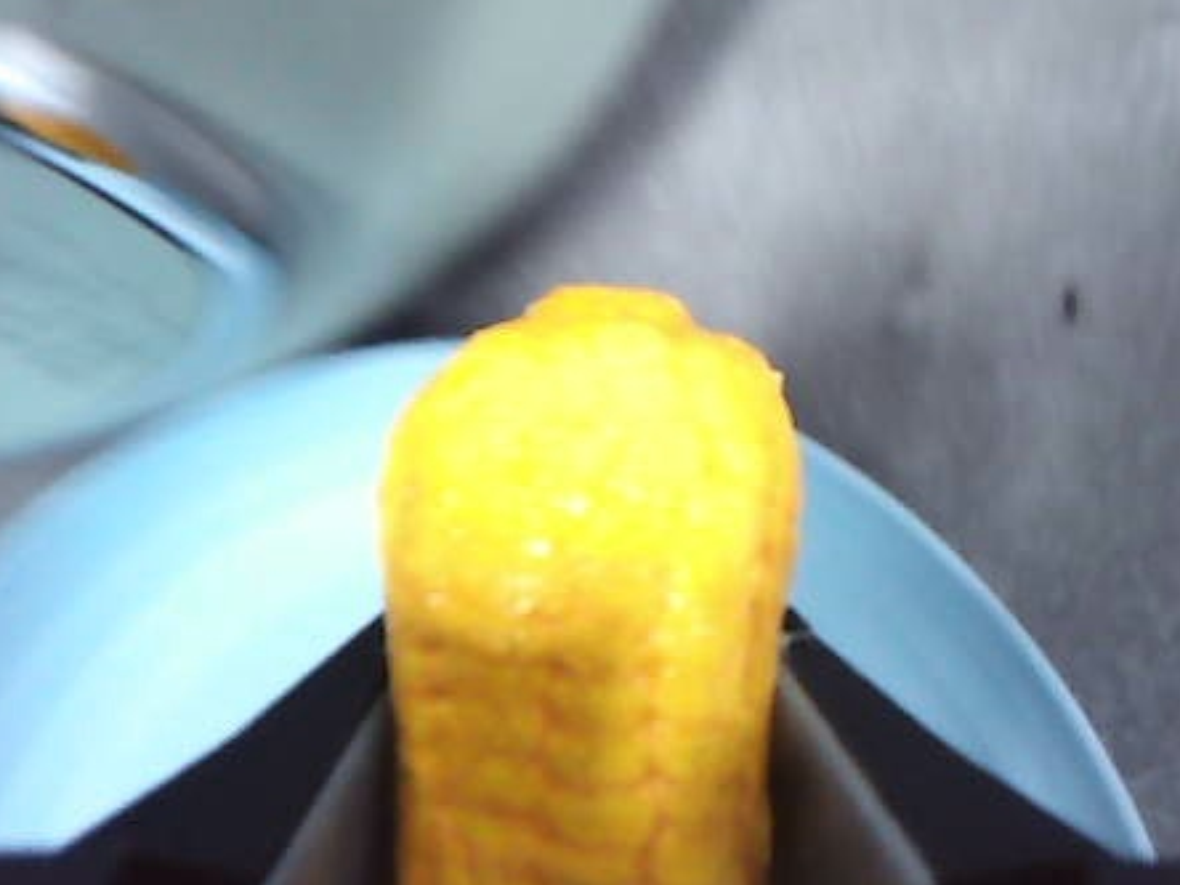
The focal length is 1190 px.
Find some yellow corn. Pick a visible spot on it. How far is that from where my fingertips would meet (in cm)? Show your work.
Where the fingertips would meet: at (583, 628), depth ≈ 13.4 cm
Yellow corn: at (591, 495), depth ≈ 9.2 cm
Ahead = object depth - fingertip depth = 9.2 - 13.4 = -4.2 cm
Right of the fingertips ≈ 0.1 cm
Down from the fingertips ≈ -1.8 cm
Distance = √(ahead² + right² + down²) = √((-4.2)² + 0.1² + (-1.8)²) = 4.6 cm
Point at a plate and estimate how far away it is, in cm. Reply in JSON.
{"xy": [176, 586], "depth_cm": 20.2}
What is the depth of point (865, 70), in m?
0.208
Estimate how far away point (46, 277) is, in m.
0.136
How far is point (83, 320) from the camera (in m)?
0.145
